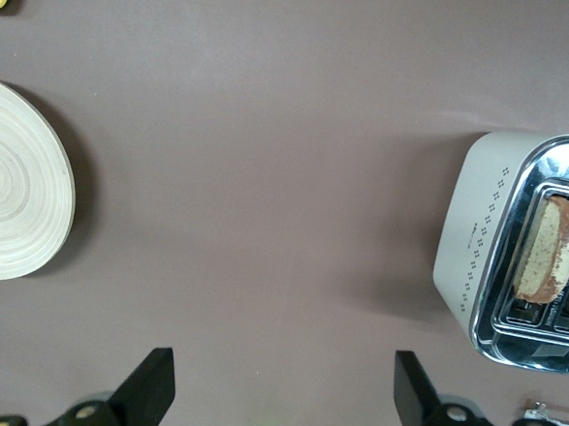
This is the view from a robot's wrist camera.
Alignment to the toaster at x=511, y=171, two components please: lateral and vertical.
(a) 21.3 cm left / 8.6 cm down
(b) 21.3 cm right / 8.6 cm down
(c) 21.3 cm right / 8.6 cm up
(d) 21.3 cm left / 8.6 cm up
(c)
What is the separation between the fingertips and the bread at x=553, y=244?
(a) 63.4 cm
(b) 29.3 cm
(b)
Still short of the toaster after the jaws advance 40 cm straight ahead?
(a) No
(b) Yes
(a)
